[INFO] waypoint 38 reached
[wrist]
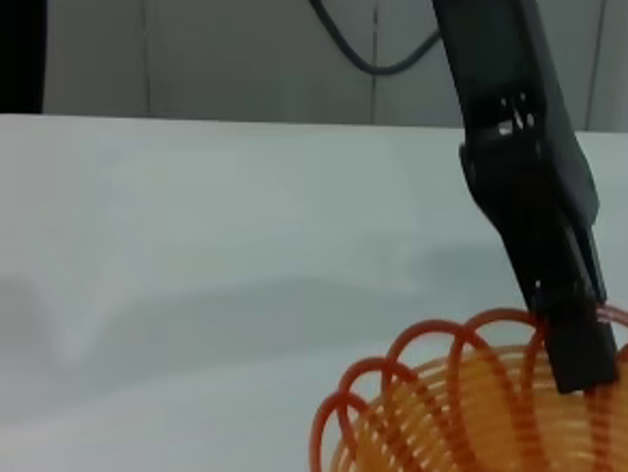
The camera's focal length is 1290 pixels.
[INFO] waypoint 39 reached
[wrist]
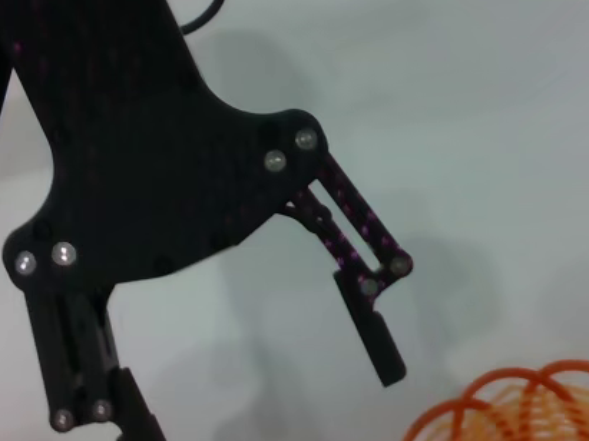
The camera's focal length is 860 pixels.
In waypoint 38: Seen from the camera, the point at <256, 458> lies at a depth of 0.48 m.
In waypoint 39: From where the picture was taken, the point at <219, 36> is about 0.50 m away.
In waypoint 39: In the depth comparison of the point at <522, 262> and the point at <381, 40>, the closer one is the point at <522, 262>.
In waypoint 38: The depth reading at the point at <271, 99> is 1.89 m.
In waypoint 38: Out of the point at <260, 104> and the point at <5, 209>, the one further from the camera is the point at <260, 104>.
